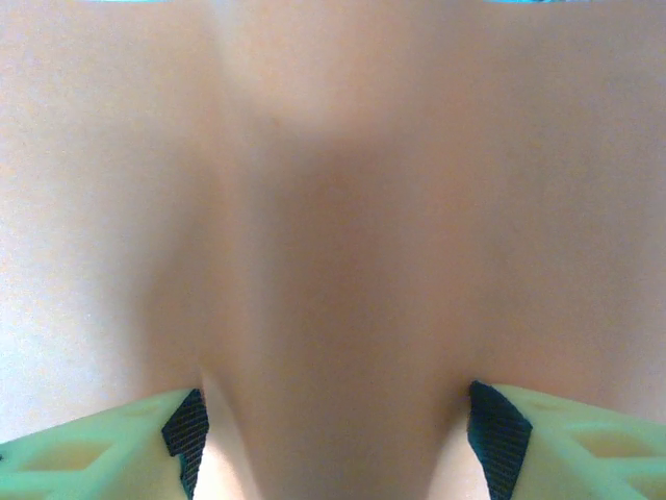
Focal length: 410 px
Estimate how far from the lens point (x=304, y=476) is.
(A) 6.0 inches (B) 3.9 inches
B
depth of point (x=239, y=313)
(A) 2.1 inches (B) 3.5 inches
B
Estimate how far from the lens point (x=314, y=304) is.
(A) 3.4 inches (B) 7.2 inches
A
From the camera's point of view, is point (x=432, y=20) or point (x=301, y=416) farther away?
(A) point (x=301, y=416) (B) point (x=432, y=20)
A
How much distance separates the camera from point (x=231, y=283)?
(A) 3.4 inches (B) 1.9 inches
A
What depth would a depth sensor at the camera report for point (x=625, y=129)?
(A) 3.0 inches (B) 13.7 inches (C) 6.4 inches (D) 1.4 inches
A
